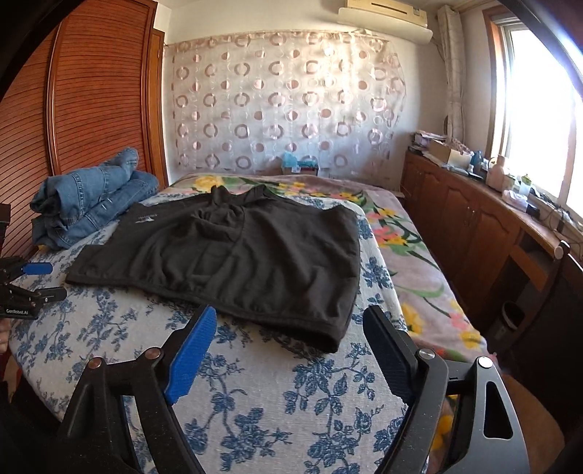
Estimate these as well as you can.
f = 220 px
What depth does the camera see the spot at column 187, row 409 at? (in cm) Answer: About 10.8 cm
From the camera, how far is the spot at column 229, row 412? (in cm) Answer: About 11.1 cm
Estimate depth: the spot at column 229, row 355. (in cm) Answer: About 14.7 cm
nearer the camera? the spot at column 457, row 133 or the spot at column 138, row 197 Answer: The spot at column 138, row 197
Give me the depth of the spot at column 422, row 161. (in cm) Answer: About 147.9 cm
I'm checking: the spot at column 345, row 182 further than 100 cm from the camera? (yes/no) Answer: Yes
